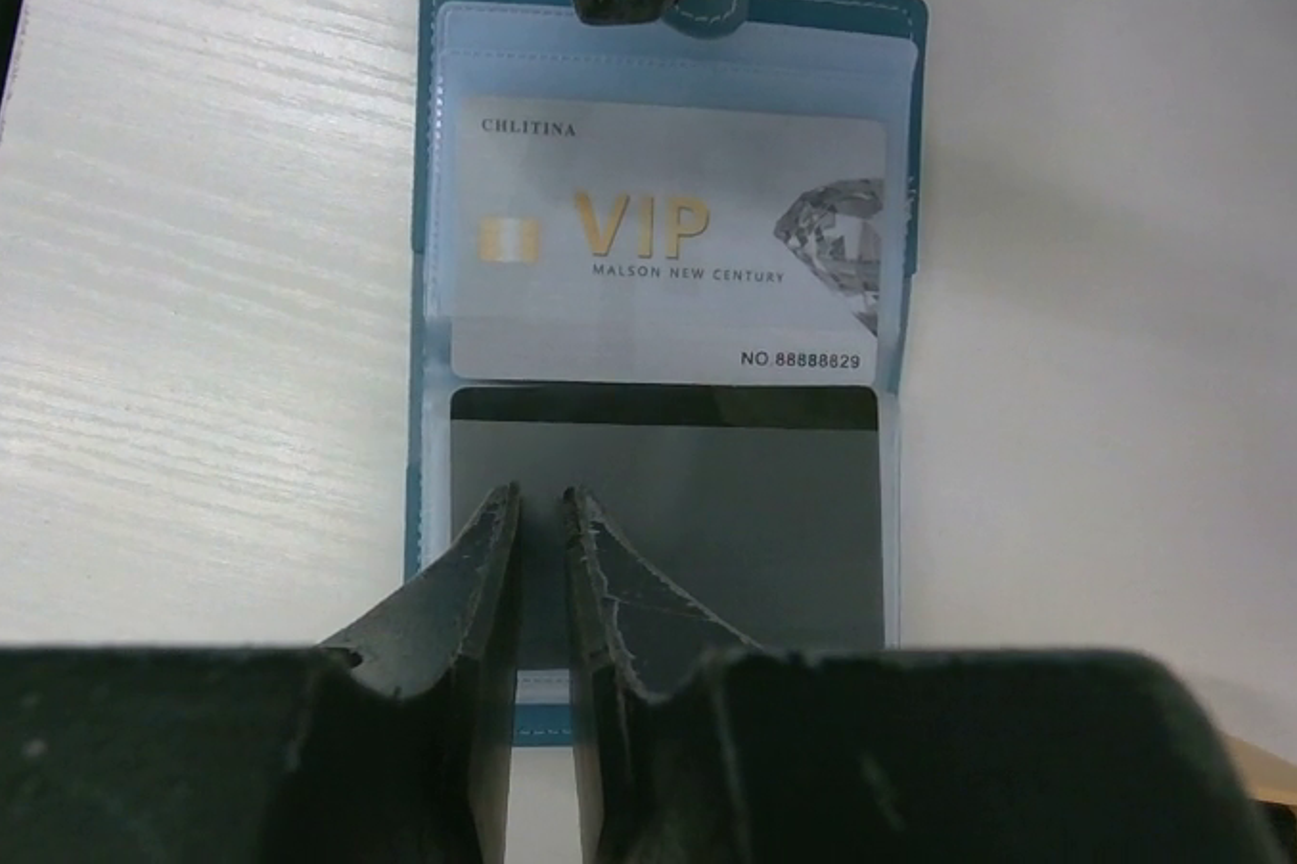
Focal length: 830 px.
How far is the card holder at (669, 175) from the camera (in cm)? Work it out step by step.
True size ≈ 10.0 cm
Edge pixels: (415, 290), (906, 314)
Size in pixels = √((906 − 415)² + (314 − 290)²) = 492 px
Depth = focal length × true size ÷ size in pixels = 830 × 10.0 ÷ 492 = 16.9 cm
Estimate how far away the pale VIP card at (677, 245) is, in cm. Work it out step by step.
True size ≈ 8.8 cm
Edge pixels: (443, 236), (879, 253)
Size in pixels = √((879 − 443)² + (253 − 236)²) = 436 px
Depth = focal length × true size ÷ size in pixels = 830 × 8.8 ÷ 436 = 16.8 cm
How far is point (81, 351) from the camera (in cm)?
16.2
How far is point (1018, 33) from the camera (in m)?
0.177
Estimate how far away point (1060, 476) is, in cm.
18.5
